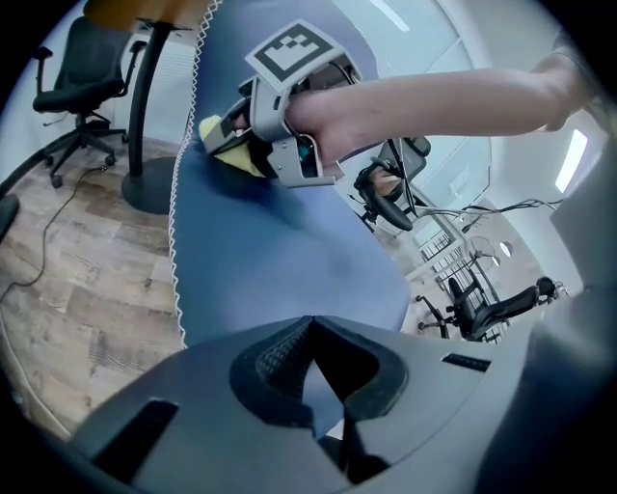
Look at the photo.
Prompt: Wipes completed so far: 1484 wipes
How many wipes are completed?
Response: 1484 wipes

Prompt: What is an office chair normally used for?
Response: It is normally used for sitting at a desk or table.

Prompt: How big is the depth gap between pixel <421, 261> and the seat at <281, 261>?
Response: 2231 mm more distance.

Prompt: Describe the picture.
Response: A hand-held gripper is seen up close over a blue-covered table while a person's arm works another marked gripper holding something yellow, with office chairs around the room.

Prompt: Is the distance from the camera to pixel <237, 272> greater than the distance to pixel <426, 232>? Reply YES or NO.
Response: NO.

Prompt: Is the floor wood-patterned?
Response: Yes, the floor has a wood-plank pattern.

